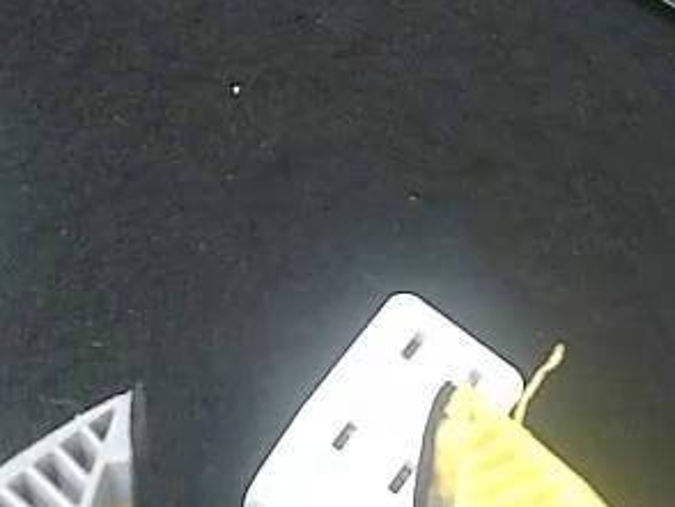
Estimate how far the point at (666,308) lies from the point at (641,388) in the physical scene. [inches] No need to be exact. Use a full sentence.
The point at (641,388) and the point at (666,308) are 1 inch apart.

Where along the depth axis is the point at (267,143), counting from the camera? [inches] No need to be exact. Tell me briefly.
The point at (267,143) sits 9 inches from the camera.

Depth comparison between the small white outlet socket located at (357,455) and the point at (641,388): which is farther? Use a full sentence.
Ranking the small white outlet socket located at (357,455) and the point at (641,388) by depth, the farther comes out as the point at (641,388).

Is the point at (239,457) at a shallower depth than the point at (526,21)? Return a boolean.
True

Less than 7 inches from the camera: is that where the point at (168,12) is? Return a boolean.
False

How far away does the point at (611,326) sit from the point where this was shot? [inches] No need to be exact. Answer in a sentence.
The distance from the camera to the point at (611,326) comes out to 9 inches.

Estimate how far the point at (267,143) lies from the small white outlet socket located at (357,455) in the physical scene. [inches] No need to be exact. Use a full sentence.
Taking depth into account, the small white outlet socket located at (357,455) and the point at (267,143) are 4 inches apart.

Find the distance between the point at (666,308) and the camera. [inches] No need to be exact. Use a full sentence.
In this image, the depth of the point at (666,308) is roughly 9 inches.

